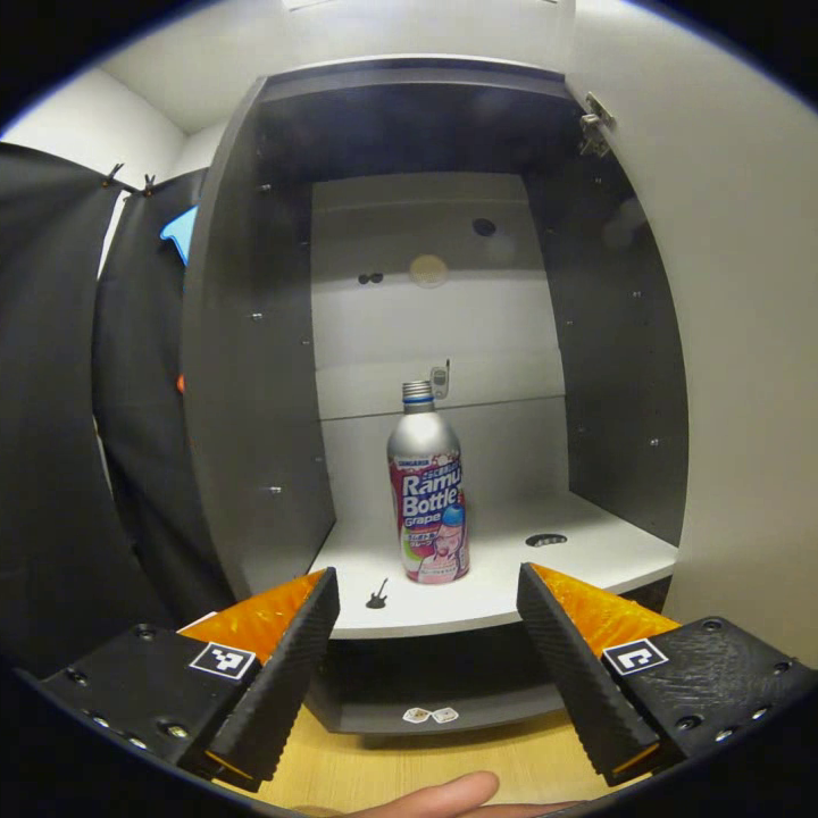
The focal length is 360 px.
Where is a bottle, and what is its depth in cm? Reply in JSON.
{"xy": [424, 450], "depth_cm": 28.6}
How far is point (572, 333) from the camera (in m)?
0.457
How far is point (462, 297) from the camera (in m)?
0.499
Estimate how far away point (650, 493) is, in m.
0.314
